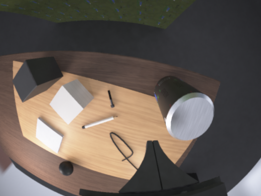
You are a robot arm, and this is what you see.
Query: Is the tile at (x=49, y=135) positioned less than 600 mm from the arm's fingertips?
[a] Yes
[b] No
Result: [a]
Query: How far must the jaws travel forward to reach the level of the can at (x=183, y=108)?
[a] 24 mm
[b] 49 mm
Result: [a]
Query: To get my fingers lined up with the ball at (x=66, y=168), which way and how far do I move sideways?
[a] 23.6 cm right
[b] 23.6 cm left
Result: [b]
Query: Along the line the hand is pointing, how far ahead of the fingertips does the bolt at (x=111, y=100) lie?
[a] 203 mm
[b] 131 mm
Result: [b]
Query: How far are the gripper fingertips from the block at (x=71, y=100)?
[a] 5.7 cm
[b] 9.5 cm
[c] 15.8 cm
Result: [c]
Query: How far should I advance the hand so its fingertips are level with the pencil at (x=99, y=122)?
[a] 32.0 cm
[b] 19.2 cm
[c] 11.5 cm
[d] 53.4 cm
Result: [c]
